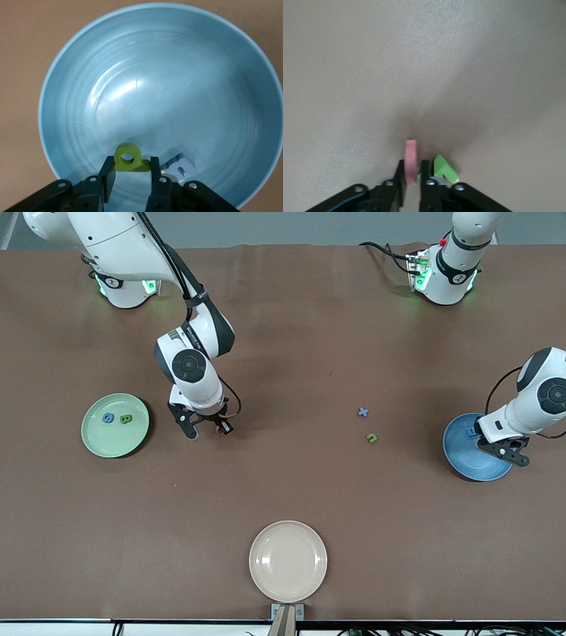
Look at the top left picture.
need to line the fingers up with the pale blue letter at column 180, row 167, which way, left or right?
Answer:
right
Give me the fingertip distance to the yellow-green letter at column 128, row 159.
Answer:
about 0.013 meters
